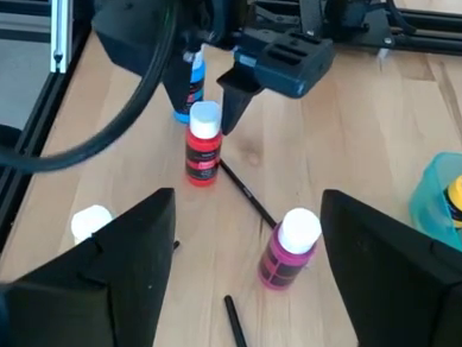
<question>gripper needs to line up with the white cap at <302, 226> — move left or right?
A) right B) left</question>
<answer>A</answer>
<question>in the photo, which way should the gripper shift sideways to get in line with the pink bottle?
A) right B) left</question>
<answer>A</answer>
